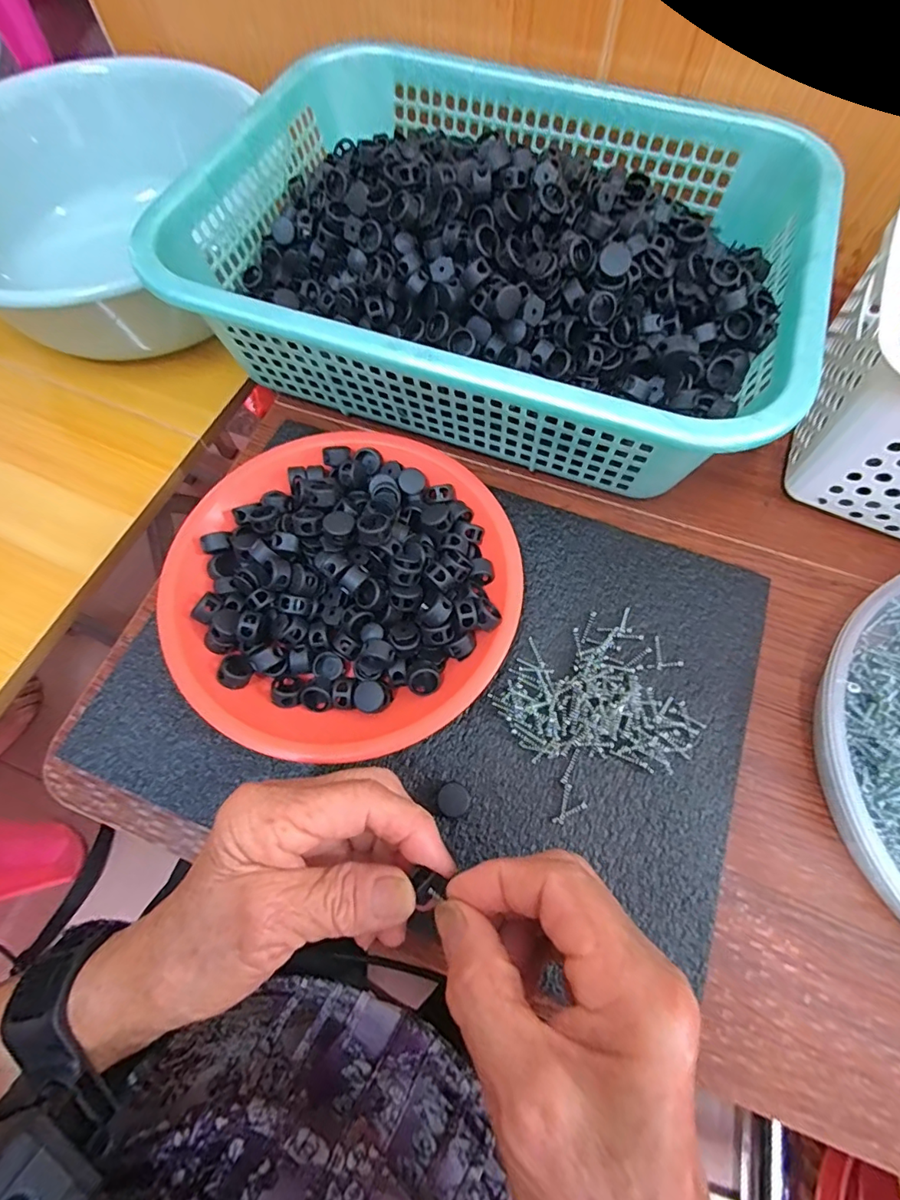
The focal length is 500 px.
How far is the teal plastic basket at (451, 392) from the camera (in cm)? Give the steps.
Endpoints: (133, 229), (822, 366)
True size ≈ 48.0 cm
Apparent size = √((822 - 133)² + (366 - 229)²) = 702 px
Depth = focal length · true size / apparent size = 500 · 48.0 / 702 = 34.2 cm
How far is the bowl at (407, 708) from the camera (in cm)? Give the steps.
Endpoints: (155, 597), (522, 597)
True size ≈ 20.6 cm
Apparent size = 522 - 155 = 367 px
Depth = focal length · true size / apparent size = 500 · 20.6 / 367 = 28.1 cm
